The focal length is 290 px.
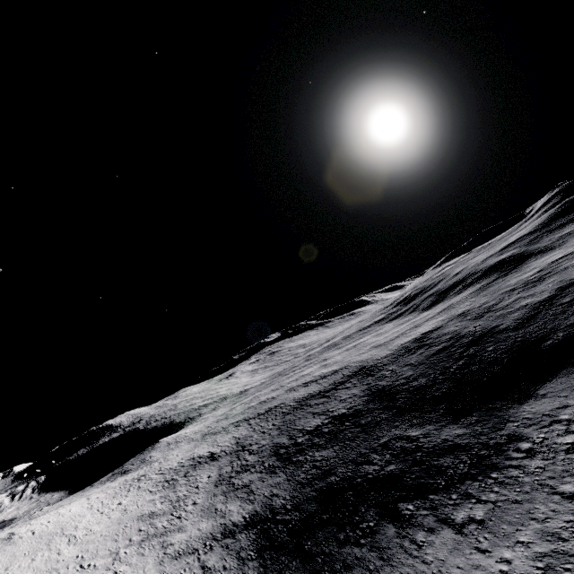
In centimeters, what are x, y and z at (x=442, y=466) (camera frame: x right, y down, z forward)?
(1702, 1967, 3139)

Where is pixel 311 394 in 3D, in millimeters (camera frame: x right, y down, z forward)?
(6789, 29502, 79000)

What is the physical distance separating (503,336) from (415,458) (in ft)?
86.8

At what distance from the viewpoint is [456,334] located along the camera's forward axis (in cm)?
6016

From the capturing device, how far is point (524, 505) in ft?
72.7

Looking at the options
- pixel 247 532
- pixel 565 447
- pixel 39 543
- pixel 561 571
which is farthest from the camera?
pixel 39 543

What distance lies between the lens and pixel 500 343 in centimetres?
4584

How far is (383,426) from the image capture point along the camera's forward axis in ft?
148

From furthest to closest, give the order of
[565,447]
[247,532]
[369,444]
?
1. [369,444]
2. [247,532]
3. [565,447]

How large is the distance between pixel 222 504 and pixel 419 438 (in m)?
32.6

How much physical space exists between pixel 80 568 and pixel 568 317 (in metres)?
76.8

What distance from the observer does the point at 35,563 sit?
4206 centimetres

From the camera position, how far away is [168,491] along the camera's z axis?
5662 cm

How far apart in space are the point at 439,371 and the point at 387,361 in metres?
21.9

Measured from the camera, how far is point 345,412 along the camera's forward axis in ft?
188

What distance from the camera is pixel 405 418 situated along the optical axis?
4372cm

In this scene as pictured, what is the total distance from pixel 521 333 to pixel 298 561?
43868 millimetres

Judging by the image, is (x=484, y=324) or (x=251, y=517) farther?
(x=484, y=324)

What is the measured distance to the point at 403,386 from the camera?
53.5 m

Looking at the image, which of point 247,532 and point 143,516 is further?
point 143,516

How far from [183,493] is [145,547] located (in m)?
12.6

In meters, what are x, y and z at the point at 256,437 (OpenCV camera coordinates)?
(-7.25, 35.20, 67.25)
